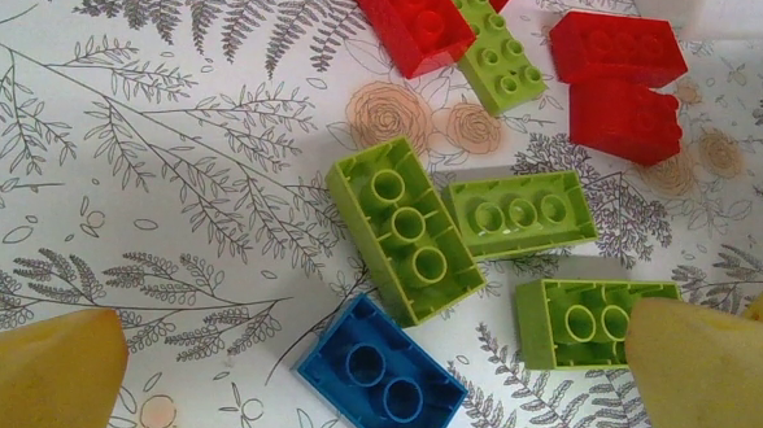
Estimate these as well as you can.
Prompt: Vertically in the image, from the blue lego at 367,367 to the lime green lego at 422,267: up or down?
A. up
B. down
Response: A.

Prompt: Consider the blue lego at 367,367. Is the lime green brick at 497,69 to its right or its left in the image?
A. left
B. right
Response: B.

Prompt: What vertical direction in the picture is the lime green brick at 497,69 from the lime green lego at 422,267, up or down?
A. up
B. down
Response: A.

Prompt: Would the gripper fingertips overshoot the lime green lego at 422,267 given a forward move of 0.1 m?
A. Yes
B. No
Response: A.

Prompt: Are the parallel jaws to the left of the lime green lego at 422,267?
A. No
B. Yes
Response: B.

